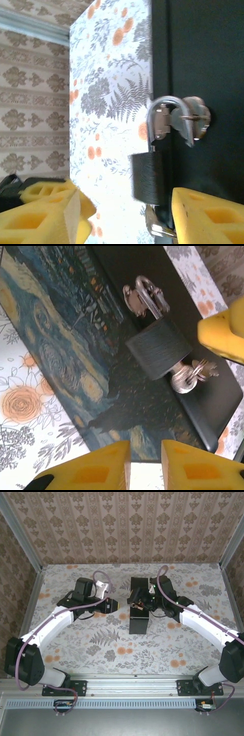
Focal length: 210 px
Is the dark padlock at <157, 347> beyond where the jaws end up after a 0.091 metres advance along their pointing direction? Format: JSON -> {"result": false}
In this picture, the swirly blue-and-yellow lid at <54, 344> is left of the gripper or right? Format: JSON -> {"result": "left"}
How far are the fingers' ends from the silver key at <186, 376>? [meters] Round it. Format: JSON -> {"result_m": 0.05}
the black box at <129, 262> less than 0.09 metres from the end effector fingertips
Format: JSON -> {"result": false}
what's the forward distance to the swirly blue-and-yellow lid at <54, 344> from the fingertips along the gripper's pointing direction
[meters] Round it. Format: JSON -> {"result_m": 0.13}
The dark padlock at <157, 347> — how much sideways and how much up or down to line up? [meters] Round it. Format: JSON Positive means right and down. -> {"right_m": 0.01, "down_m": -0.03}
